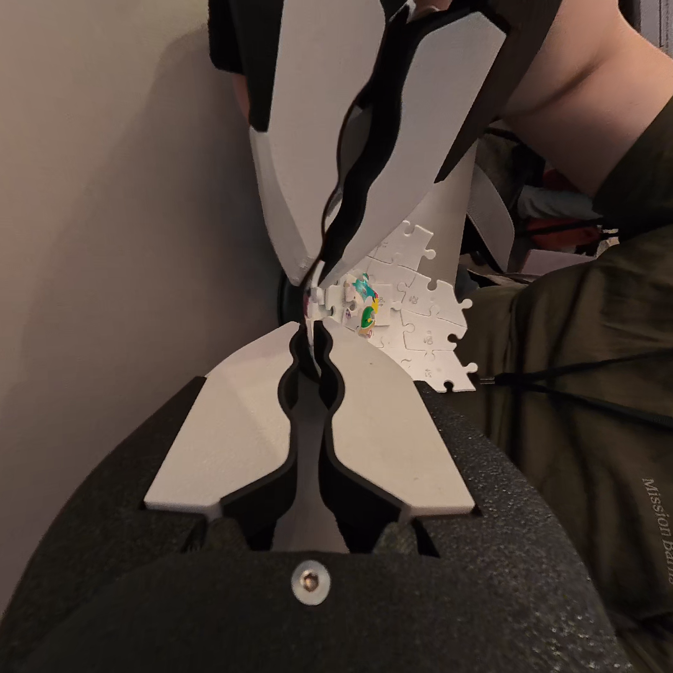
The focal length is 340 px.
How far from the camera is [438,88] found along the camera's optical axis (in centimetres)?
10.2

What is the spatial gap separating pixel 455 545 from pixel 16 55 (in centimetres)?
17.7

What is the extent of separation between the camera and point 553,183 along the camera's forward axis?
187.4 centimetres

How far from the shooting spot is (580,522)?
304mm

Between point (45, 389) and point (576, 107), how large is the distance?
41.3 cm

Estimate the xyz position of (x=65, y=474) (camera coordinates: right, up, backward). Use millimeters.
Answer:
(-95, -48, -109)

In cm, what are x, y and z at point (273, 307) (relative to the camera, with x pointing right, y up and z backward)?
(-3.3, 1.4, -16.6)

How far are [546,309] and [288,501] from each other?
38.7cm

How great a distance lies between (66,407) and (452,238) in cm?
26.7

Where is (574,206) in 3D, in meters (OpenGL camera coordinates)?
(1.102, 0.605, -1.689)

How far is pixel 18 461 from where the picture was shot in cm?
10.1

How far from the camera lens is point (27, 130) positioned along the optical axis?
0.336 ft

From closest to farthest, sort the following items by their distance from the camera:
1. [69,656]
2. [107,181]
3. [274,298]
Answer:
[69,656] → [107,181] → [274,298]

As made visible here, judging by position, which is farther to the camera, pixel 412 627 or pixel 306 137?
pixel 306 137

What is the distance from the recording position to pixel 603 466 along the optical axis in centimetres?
30.1

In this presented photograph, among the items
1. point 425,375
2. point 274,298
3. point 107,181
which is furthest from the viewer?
point 425,375

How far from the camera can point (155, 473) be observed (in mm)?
65

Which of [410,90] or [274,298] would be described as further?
[274,298]

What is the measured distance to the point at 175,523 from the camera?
5.7 centimetres

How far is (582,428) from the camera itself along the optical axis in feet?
1.037

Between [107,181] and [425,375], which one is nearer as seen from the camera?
[107,181]

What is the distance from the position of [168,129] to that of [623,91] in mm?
352
